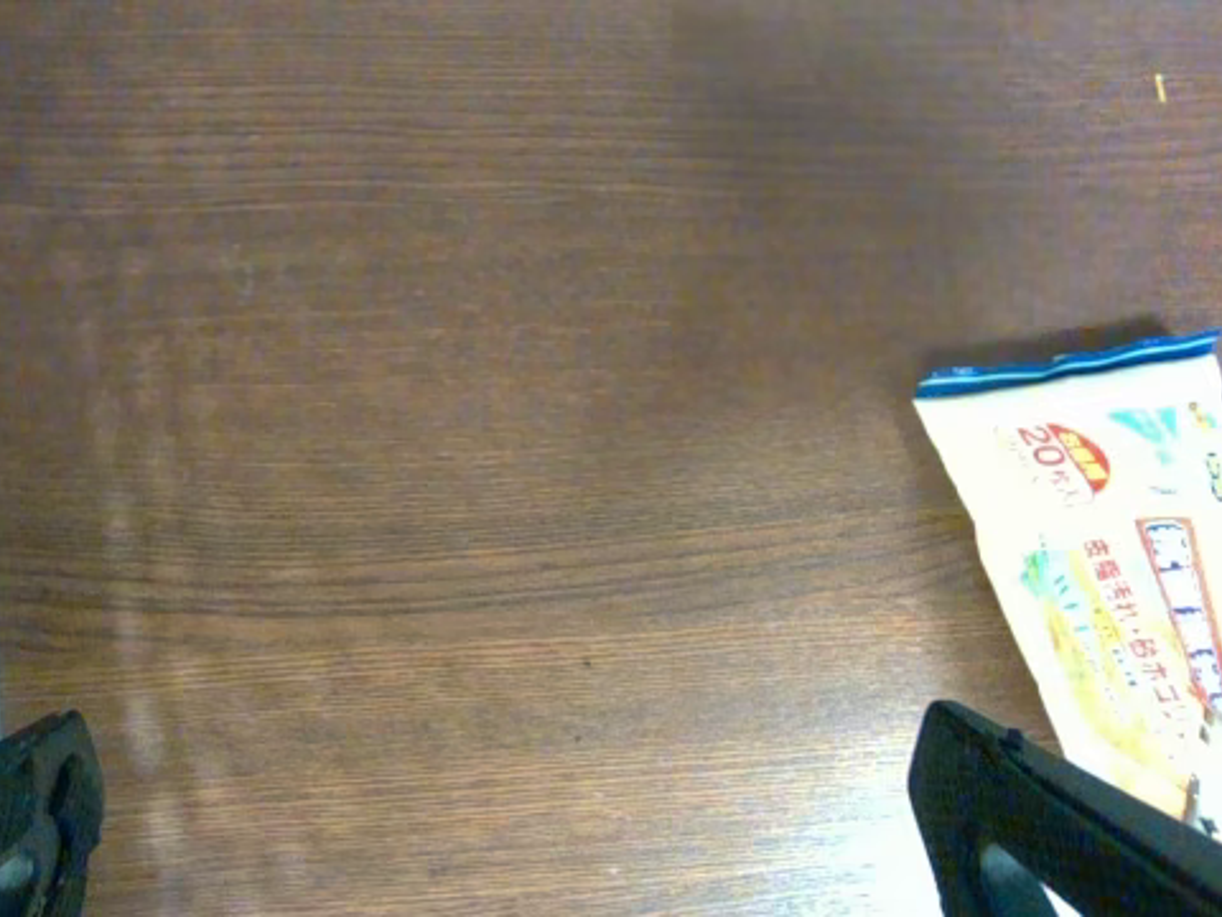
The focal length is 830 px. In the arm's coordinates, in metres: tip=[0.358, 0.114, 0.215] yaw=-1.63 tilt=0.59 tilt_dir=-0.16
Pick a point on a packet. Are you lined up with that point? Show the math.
Packet: at (1083, 441)
Going straight down, the gripper lands at: (470, 625)
Gap right in the image ≈ 0.237 m
Gap up in the image ≈ 0.072 m
Image right, in the arm's axes = (cos(yaw), sin(yaw)) = (cos(-1.63), sin(-1.63)) = (-0.059, -0.998)
Image up, in the arm's axes = (-sin(yaw), cos(yaw)) = (0.998, -0.059)
Move = gap right × image right + gap up × image up = 0.237 × (-0.059, -0.998) + 0.072 × (0.998, -0.059) = (0.058, -0.241) m
Goal = tip + move = (0.358, 0.114) + (0.058, -0.241) = (0.416, -0.127) m
Distance to move = √(0.058² + (-0.241)²) = 0.248 m
Lined up (within 0.02 m)? 0.248 ≥ 0.02, so no
